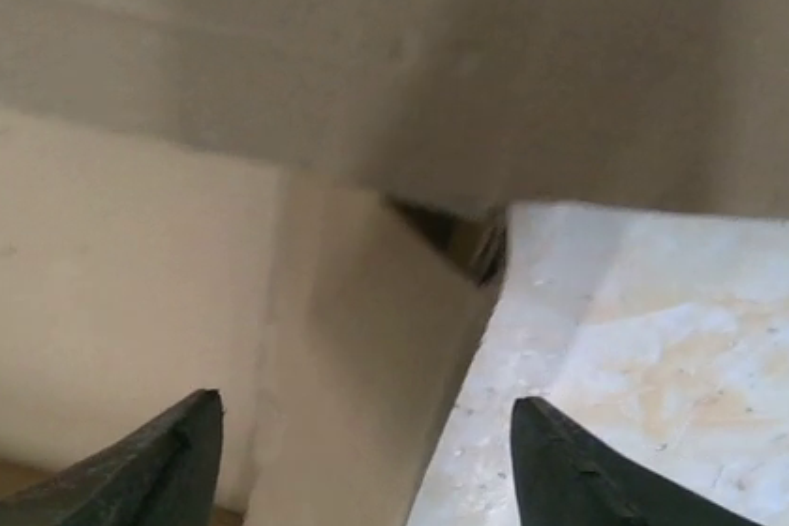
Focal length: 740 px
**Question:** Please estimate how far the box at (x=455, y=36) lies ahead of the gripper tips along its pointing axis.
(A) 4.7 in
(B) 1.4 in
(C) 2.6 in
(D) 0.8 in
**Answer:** (D) 0.8 in

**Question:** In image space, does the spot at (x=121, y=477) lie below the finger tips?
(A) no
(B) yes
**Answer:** (B) yes

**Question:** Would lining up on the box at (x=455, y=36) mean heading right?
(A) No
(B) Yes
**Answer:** (B) Yes

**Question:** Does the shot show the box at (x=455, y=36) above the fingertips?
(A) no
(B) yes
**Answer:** (B) yes

